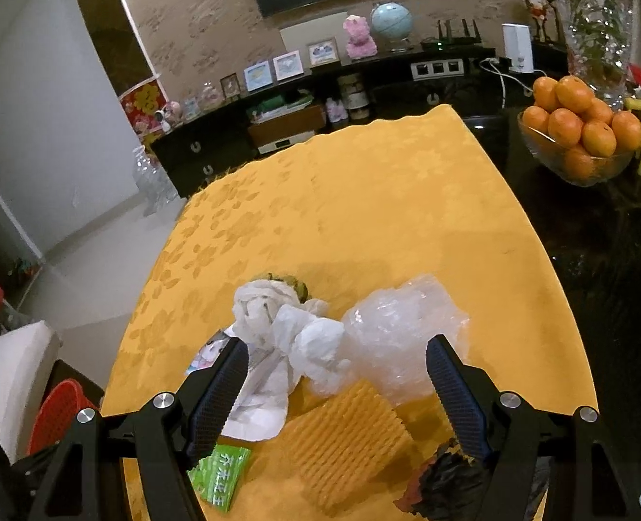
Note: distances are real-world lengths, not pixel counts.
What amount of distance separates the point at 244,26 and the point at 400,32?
2.778ft

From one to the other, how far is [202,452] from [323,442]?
0.404 ft

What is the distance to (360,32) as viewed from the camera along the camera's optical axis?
3.126 ft

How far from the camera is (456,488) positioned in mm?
105

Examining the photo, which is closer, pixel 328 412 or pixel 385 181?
pixel 328 412

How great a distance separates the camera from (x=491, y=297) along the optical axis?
0.219 metres

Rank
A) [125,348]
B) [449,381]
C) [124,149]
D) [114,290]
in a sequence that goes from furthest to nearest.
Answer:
[124,149] > [114,290] > [125,348] > [449,381]

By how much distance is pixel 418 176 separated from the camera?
0.376 metres

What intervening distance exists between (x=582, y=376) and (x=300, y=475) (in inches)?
8.10

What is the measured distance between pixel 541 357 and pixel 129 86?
2.189 metres

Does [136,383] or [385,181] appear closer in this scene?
[136,383]

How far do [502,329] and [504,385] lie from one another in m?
0.048

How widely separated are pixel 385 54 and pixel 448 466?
138.7 centimetres

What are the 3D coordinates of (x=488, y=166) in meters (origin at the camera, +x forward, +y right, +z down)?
(0.336, 0.221, -0.127)

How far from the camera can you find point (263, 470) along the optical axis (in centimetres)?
17.7

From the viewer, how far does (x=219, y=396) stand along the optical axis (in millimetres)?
85

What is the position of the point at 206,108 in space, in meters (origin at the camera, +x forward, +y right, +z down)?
(1.249, -0.569, -0.748)

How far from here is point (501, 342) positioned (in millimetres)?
189

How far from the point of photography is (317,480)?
0.149 metres

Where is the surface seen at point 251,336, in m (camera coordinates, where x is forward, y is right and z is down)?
(0.199, -0.049, 0.052)

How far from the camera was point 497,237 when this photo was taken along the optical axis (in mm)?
257

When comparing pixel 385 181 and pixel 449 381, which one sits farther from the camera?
pixel 385 181

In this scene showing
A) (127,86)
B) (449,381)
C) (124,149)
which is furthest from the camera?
(124,149)
